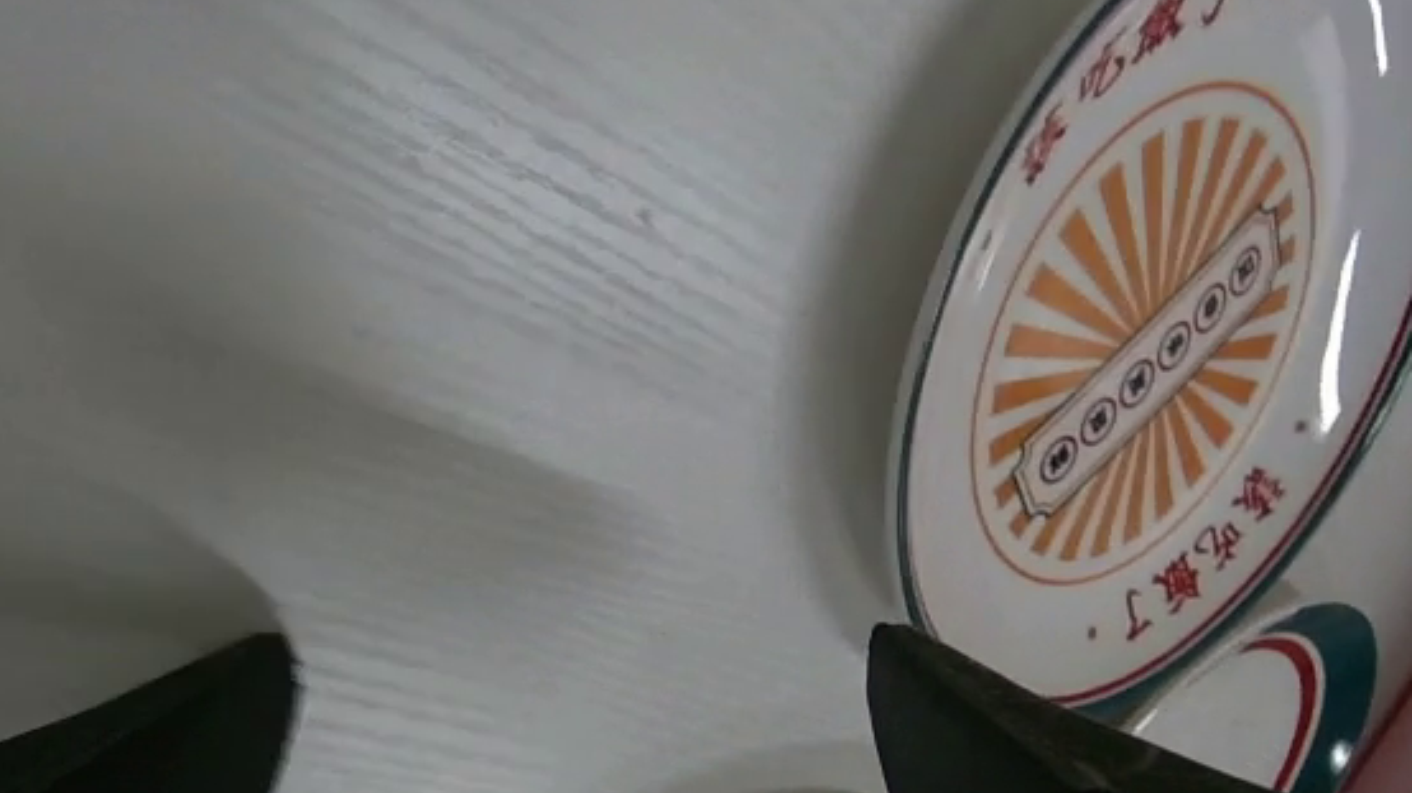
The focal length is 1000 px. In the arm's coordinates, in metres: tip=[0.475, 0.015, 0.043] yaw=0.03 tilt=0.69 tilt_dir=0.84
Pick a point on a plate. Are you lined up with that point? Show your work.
Plate: pixel (1160, 353)
Going straight down, the gripper lands at: (507, 595)
Offset right in the image: about 0.157 m
Offset up in the image: about 0.023 m
Image right, in the arm's axes = (cos(yaw), sin(yaw)) = (cos(0.03), sin(0.03)) = (1.000, 0.030)
Image up, in the arm's axes = (-sin(yaw), cos(yaw)) = (-0.030, 1.000)
Move = offset right * image right + offset up * image up = 0.157 * (1.000, 0.030) + 0.023 * (-0.030, 1.000) = (0.156, 0.028) m
Goal = tip + move = (0.475, 0.015) + (0.156, 0.028) = (0.631, 0.043) m
Length of the move = sqrt(0.156^2 + 0.028^2) = 0.158 m
Lined up (within 0.02 m)? 0.158 >= 0.02, so no
